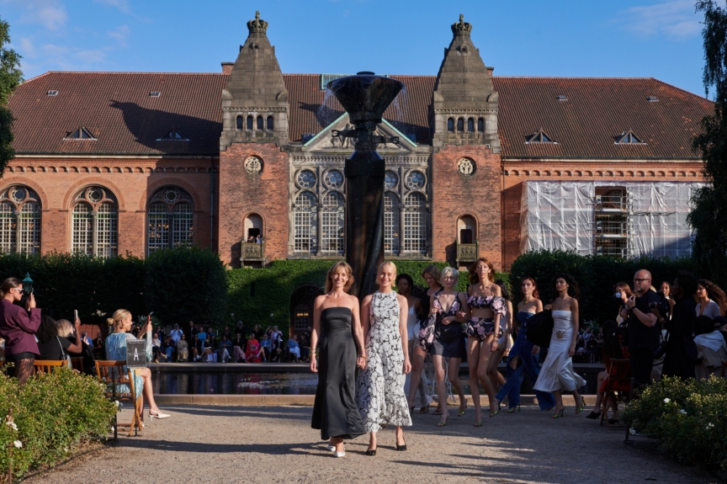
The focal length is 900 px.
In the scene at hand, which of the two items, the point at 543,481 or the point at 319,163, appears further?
the point at 319,163

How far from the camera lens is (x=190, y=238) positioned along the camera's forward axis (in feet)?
150

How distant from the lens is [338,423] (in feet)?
27.8

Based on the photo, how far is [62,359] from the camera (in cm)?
1128

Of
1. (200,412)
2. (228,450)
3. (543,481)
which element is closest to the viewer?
(543,481)

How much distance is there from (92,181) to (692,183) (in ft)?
100

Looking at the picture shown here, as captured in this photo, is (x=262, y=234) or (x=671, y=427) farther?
(x=262, y=234)

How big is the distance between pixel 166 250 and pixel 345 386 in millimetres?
31284

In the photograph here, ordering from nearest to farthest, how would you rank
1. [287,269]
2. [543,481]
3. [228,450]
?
[543,481]
[228,450]
[287,269]

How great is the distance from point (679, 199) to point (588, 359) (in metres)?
17.7

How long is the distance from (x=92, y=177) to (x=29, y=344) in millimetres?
37058

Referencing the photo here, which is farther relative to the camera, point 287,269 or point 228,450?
point 287,269

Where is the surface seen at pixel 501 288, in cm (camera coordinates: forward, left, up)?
(1187, -181, -61)

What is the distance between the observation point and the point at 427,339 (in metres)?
11.2

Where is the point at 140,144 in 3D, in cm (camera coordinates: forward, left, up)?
(4584, 1130, 496)

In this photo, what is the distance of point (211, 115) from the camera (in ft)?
158

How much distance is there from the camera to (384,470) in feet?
26.2

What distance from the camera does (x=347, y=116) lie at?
144ft

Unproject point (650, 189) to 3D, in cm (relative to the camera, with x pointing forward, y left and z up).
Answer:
(4641, -1477, 268)

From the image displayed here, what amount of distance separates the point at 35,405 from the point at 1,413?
77 centimetres

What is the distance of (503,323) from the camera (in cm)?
1182

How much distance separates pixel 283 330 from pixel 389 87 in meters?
30.7

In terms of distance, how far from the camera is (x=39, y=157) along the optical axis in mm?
45281
